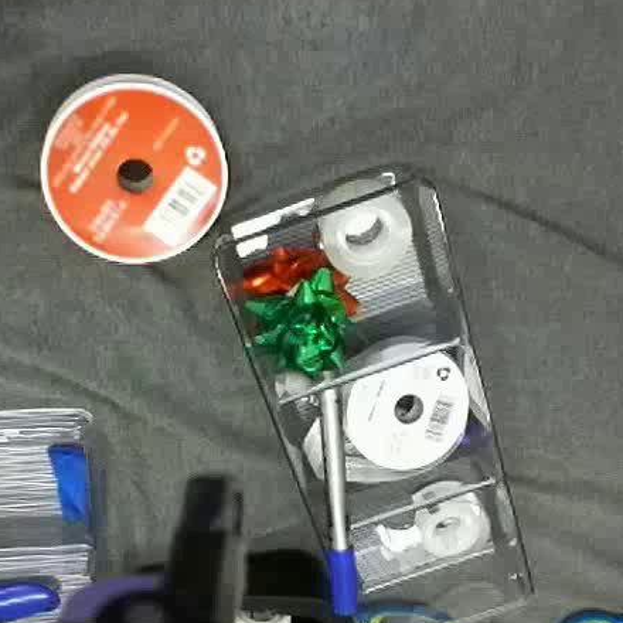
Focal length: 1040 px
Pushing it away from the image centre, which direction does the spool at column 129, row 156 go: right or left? Left
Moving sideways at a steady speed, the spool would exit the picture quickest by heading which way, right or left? Left
